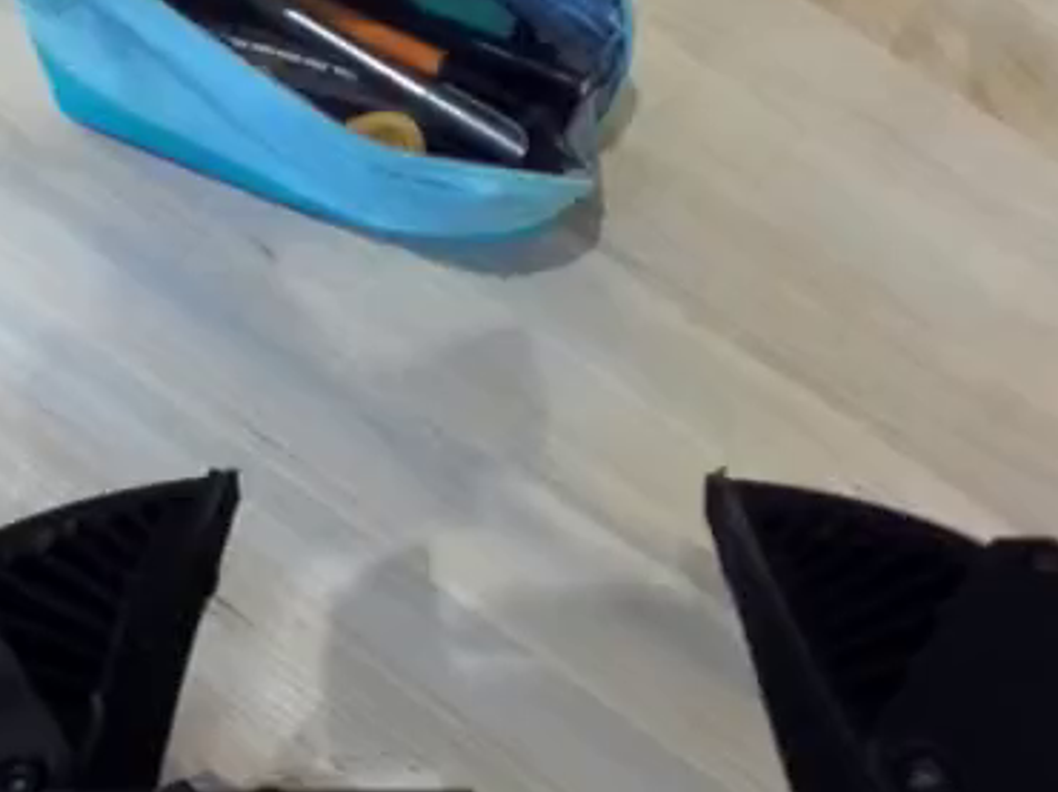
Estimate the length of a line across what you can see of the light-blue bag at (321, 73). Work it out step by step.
Actual span ≈ 22.0 cm
Opposite edges: (47, 69), (625, 79)
Apparent span = √((625 − 47)² + (79 − 69)²) = 578 px
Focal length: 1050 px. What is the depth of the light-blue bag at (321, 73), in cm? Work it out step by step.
Distance from the camera = focal length × actual span ÷ apparent span = 1050 × 22.0 ÷ 578 = 40.0 cm
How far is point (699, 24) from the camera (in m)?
0.432
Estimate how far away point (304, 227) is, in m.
0.427
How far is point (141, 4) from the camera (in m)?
0.350
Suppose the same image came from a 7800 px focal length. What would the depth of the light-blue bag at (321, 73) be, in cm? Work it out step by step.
Distance from the camera = focal length × actual span ÷ apparent span = 7800 × 22.0 ÷ 578 = 296.9 cm
